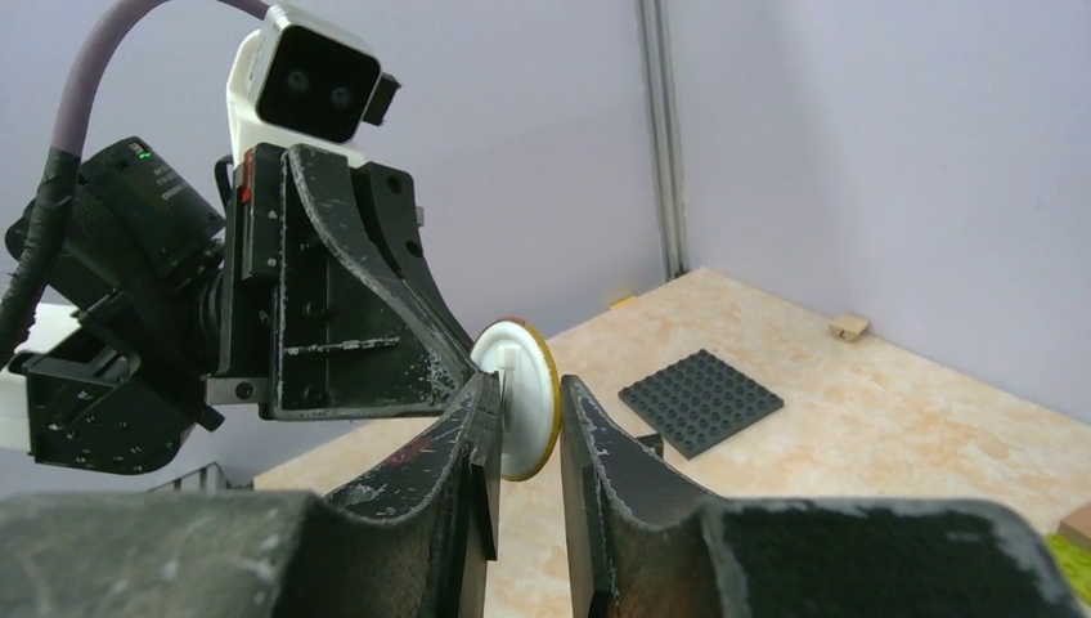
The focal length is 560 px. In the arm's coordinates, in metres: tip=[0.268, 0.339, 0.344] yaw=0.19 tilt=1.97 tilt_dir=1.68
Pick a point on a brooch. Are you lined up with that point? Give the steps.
Brooch: at (521, 353)
Where the gripper would land if it went straight down: (531, 389)
Error right in the image ≈ 0.000 m
Error up in the image ≈ 0.001 m
Image right, in the arm's axes = (cos(yaw), sin(yaw)) = (cos(0.19), sin(0.19)) = (0.982, 0.189)
Image up, in the arm's axes = (-sin(yaw), cos(yaw)) = (-0.189, 0.982)
Move = error right × image right + error up × image up = 0.000 × (0.982, 0.189) + 0.001 × (-0.189, 0.982) = (0.000, 0.001) m
Goal = tip + move = (0.268, 0.339) + (0.000, 0.001) = (0.268, 0.340) m
Length of the move = √(0.000² + 0.001²) = 0.001 m
Lined up (within 0.02 m)? 0.001 < 0.02, so yes
